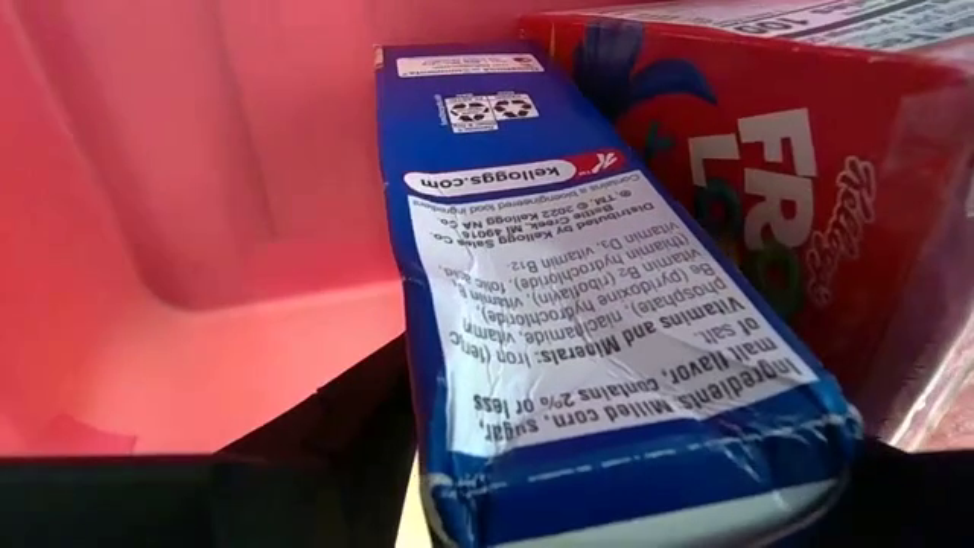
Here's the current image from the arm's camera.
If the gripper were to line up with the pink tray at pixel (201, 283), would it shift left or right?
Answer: left
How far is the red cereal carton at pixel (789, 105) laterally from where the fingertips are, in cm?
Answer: 3.5 cm right
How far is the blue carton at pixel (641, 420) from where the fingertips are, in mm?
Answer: approx. 56 mm
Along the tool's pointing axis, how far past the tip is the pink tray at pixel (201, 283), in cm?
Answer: approx. 5.5 cm
